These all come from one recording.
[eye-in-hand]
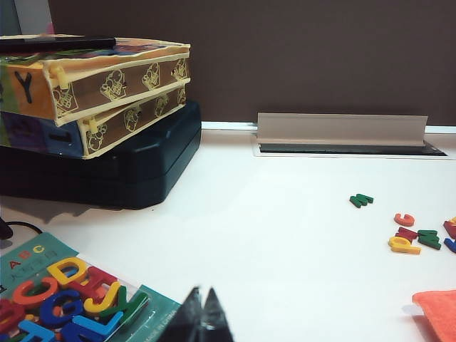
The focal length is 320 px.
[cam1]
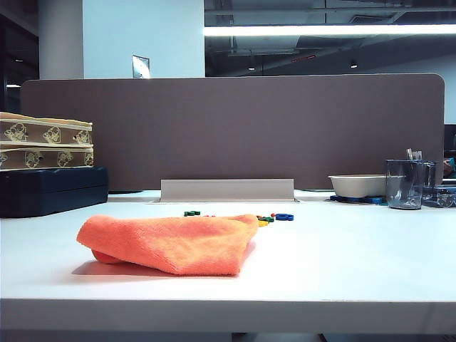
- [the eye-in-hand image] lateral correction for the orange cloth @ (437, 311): 7 inches to the right
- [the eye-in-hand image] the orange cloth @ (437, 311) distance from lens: 11 inches
